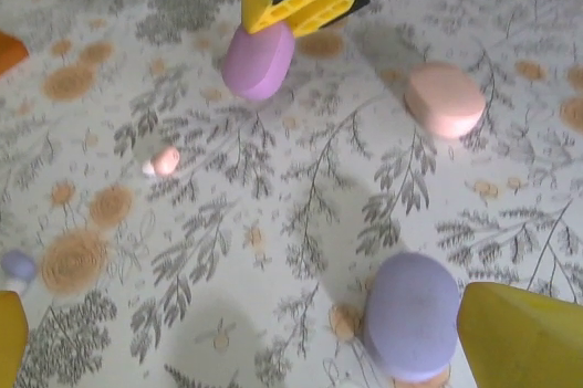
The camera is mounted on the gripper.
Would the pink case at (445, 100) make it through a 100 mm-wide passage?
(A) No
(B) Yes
(B) Yes
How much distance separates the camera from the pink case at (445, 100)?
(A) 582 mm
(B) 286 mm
(B) 286 mm
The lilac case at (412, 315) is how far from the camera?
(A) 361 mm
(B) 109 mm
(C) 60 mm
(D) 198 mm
(D) 198 mm
